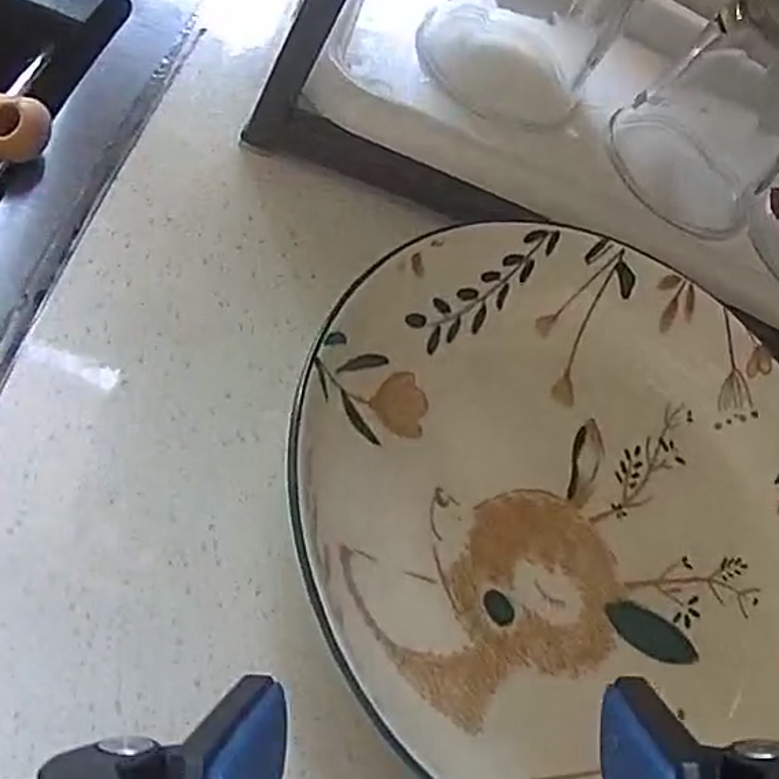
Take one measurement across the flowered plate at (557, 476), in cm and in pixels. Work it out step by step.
Real size ≈ 14.0 cm
Opposite edges: (414, 245), (673, 706)
Size in the image = sqrt((673 - 414)^2 + (706 - 245)^2) = 529 px
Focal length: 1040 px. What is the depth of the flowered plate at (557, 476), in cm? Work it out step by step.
Distance from the camera = focal length * real size / size in the image = 1040 * 14.0 / 529 = 27.5 cm
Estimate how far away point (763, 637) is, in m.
0.290
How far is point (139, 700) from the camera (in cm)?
21.4
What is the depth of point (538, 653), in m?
0.256
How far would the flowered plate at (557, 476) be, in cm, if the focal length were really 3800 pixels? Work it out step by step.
Distance from the camera = focal length * real size / size in the image = 3800 * 14.0 / 529 = 100.6 cm
